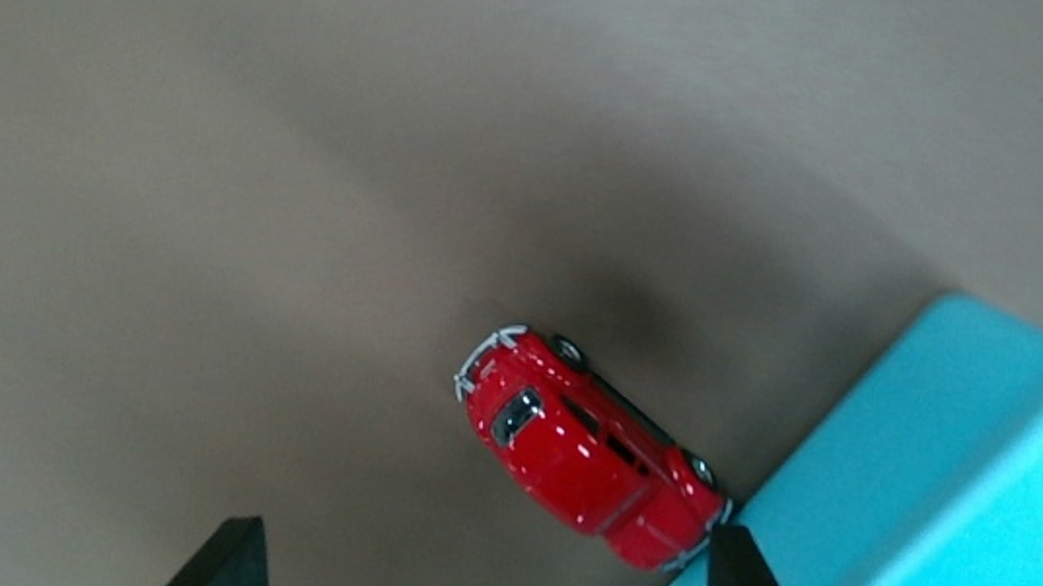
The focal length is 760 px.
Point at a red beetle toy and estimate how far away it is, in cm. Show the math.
Position in the image: (588, 450)
Edges: (474, 350), (695, 549)
Span in pixels = √((695 − 474)² + (549 − 350)²) = 297 px
Real span ≈ 11.0 cm
Distance = focal length × real span ÷ span in pixels = 760 × 11.0 ÷ 297 = 28.1 cm
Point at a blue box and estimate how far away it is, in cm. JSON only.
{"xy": [929, 479], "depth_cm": 20.0}
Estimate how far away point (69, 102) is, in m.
0.289
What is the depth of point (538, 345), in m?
0.275
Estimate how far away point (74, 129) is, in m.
0.292
